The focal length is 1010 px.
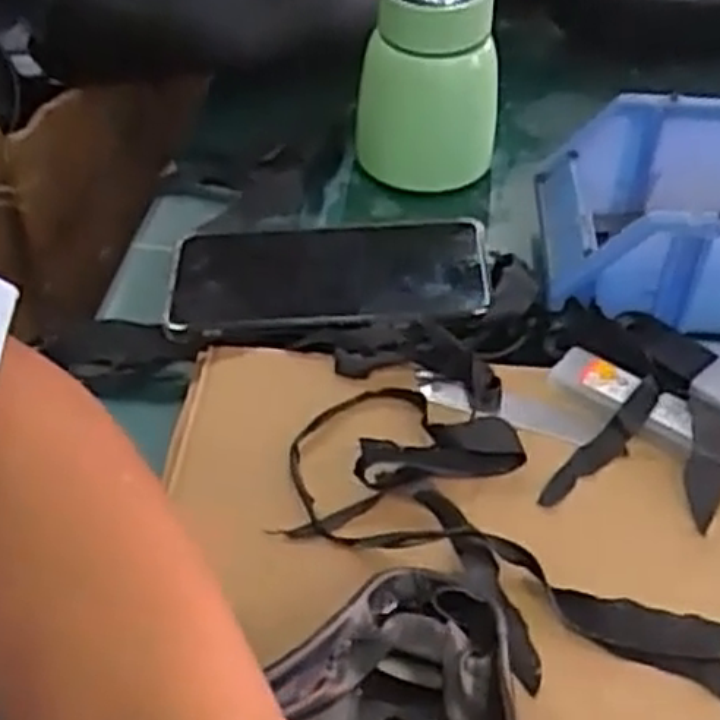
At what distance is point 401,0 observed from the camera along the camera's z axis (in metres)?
0.56

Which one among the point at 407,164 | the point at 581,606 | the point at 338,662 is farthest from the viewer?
the point at 407,164

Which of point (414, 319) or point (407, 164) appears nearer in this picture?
point (414, 319)

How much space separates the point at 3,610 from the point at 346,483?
203 millimetres

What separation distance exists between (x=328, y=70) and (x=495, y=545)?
1.243 feet

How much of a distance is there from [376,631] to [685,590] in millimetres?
137

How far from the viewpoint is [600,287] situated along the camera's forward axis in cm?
49.5

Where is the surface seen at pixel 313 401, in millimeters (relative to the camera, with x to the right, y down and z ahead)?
(-21, 19, 466)

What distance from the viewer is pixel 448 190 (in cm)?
62.0

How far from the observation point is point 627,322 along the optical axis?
19.47 inches

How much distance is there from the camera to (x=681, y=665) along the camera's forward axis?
371 mm

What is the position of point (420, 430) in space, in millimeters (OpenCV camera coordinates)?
(27, 31, 444)

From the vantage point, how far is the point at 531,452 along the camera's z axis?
441 mm

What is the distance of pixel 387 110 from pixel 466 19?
7.3cm

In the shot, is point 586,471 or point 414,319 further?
point 414,319

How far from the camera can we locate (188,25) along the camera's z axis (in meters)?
0.66

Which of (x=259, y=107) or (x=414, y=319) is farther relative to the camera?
(x=259, y=107)

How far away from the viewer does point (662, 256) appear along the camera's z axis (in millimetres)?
483

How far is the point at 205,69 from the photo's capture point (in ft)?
2.19

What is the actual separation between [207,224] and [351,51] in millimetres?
169

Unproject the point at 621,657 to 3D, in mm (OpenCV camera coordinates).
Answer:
(97, 111, 373)

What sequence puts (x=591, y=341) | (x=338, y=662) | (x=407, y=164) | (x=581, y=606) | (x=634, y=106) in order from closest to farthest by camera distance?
(x=338, y=662)
(x=581, y=606)
(x=591, y=341)
(x=634, y=106)
(x=407, y=164)
